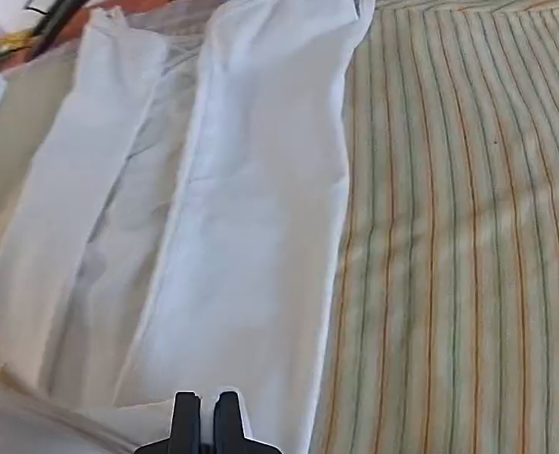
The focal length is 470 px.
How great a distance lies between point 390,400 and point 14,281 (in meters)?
0.21

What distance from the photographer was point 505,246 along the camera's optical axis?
170mm

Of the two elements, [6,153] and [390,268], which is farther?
[6,153]

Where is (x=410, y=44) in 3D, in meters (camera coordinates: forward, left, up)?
(0.249, -0.078, 0.107)

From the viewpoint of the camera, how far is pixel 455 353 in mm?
156

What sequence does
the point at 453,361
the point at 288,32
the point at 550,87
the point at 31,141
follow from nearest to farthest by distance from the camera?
the point at 453,361 < the point at 550,87 < the point at 288,32 < the point at 31,141

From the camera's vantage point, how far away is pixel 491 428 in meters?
0.14

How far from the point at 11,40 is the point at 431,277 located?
55.5 cm

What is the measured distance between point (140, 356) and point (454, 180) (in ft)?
0.51

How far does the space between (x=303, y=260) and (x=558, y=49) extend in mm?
196

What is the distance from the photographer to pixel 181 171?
0.23m

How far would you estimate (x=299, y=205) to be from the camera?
20.3 cm

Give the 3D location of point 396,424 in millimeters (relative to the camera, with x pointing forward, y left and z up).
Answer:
(150, -43, -67)

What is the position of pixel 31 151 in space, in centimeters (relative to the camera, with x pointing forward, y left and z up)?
(31.6, 18.6, 6.3)

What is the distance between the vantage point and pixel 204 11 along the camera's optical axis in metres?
0.34

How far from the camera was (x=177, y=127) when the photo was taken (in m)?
0.27

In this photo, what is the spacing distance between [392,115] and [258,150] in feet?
0.23

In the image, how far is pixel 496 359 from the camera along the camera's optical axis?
0.15 m

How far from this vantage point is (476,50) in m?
0.23

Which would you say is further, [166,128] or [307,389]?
[166,128]

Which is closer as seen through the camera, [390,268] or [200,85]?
[390,268]

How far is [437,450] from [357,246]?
8.8cm

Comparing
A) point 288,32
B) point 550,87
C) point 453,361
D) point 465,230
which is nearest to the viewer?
point 453,361
